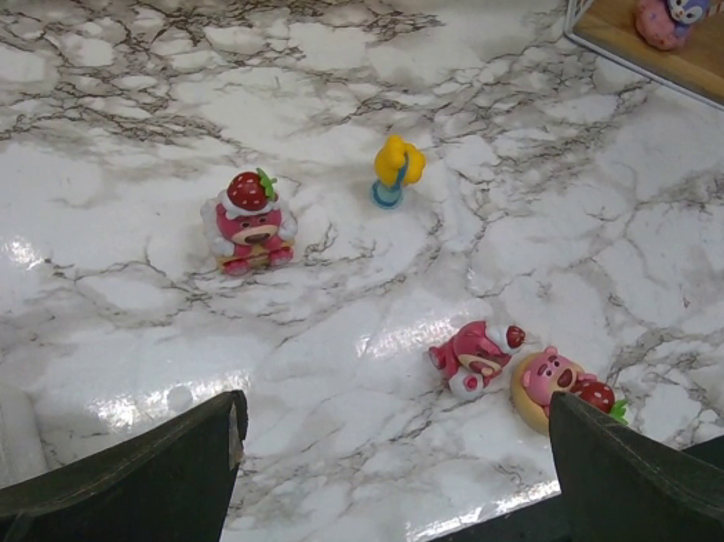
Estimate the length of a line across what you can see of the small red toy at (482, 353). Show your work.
True size ~ 3.9 cm
Edge pixels: (463, 326), (497, 375)
Apparent size = sqrt((497 - 463)**2 + (375 - 326)**2) = 60 px
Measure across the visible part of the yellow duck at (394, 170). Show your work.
True size ~ 3.1 cm
Edge pixels: (385, 185), (412, 145)
Apparent size = sqrt((412 - 385)**2 + (185 - 145)**2) = 48 px
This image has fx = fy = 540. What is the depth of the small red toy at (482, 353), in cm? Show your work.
Distance from the camera = focal length * true size / apparent size = 540 * 3.9 / 60 = 35.1 cm
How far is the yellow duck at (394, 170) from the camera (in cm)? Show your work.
Distance from the camera = focal length * true size / apparent size = 540 * 3.1 / 48 = 34.9 cm
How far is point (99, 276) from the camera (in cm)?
32.1
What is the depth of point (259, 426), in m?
0.33
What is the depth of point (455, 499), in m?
0.35
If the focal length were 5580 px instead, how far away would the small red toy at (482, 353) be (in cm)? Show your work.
Distance from the camera = focal length * true size / apparent size = 5580 * 3.9 / 60 = 362.7 cm
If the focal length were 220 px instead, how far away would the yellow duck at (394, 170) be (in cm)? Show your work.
Distance from the camera = focal length * true size / apparent size = 220 * 3.1 / 48 = 14.2 cm
